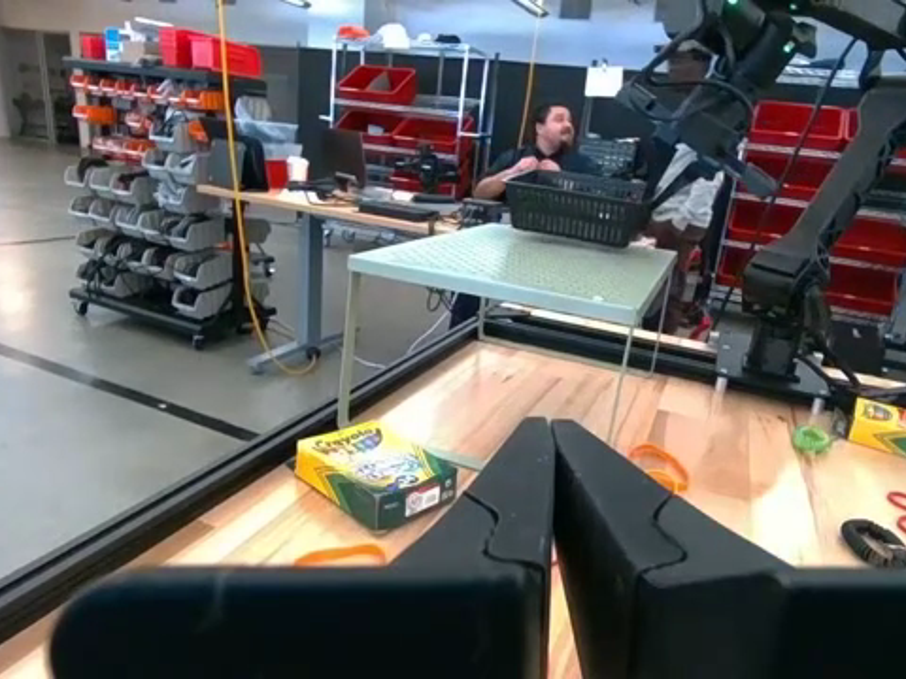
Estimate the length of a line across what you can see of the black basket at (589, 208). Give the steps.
Real size: about 14.8 cm
Edge pixels: (508, 196), (648, 218)
Size in pixels = sqrt((648 - 508)^2 + (218 - 196)^2) = 142 px
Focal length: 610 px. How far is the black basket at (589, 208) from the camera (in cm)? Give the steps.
Depth = focal length * real size / size in pixels = 610 * 14.8 / 142 = 63.6 cm
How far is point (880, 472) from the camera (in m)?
0.56
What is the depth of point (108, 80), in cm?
280.8
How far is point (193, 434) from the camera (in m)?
2.10
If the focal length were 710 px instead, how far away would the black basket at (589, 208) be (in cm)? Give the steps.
Depth = focal length * real size / size in pixels = 710 * 14.8 / 142 = 74.0 cm
